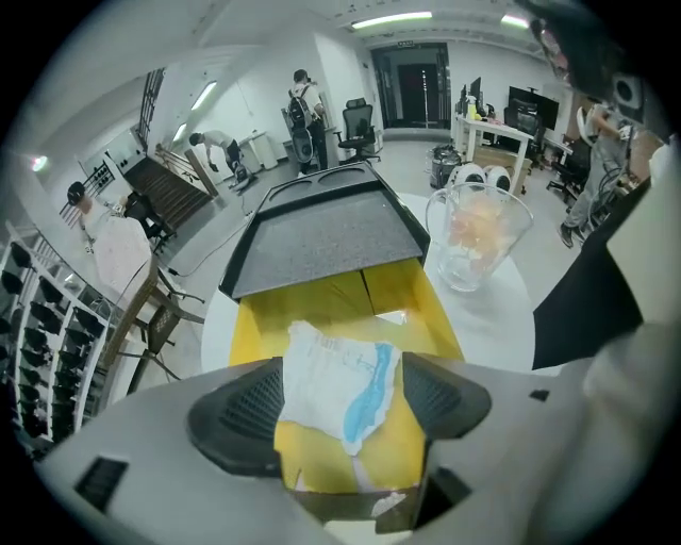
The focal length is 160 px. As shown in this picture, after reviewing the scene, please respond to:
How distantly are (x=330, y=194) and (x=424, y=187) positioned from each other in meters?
1.842

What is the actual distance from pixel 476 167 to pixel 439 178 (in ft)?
1.392

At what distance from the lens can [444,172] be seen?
1273 mm

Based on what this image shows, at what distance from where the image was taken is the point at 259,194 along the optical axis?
231.4cm

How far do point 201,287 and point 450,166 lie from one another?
9.345ft

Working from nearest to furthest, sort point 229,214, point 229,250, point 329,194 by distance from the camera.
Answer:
point 329,194, point 229,250, point 229,214

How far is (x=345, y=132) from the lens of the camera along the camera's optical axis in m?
2.127

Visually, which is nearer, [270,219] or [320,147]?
[270,219]

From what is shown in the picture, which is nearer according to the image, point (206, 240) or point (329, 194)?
point (329, 194)

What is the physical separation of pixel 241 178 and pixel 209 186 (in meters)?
1.287

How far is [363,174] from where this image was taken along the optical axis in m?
0.235

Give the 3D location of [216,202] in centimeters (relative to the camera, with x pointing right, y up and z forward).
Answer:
(-241.4, 135.6, 241.9)

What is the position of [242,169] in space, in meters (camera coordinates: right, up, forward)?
(-1.870, 1.921, 2.344)

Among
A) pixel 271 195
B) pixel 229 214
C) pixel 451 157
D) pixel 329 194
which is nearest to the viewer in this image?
pixel 329 194

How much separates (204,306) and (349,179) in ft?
5.609

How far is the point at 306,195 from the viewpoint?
0.735 feet

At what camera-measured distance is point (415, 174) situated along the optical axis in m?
1.830

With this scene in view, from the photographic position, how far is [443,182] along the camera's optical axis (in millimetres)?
1327

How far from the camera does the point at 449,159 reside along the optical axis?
3.969 feet

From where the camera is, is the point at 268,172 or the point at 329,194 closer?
the point at 329,194

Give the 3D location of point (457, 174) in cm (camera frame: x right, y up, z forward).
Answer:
(95.9, 85.1, 106.0)

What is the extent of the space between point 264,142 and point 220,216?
1873 mm

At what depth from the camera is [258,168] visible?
10.061ft
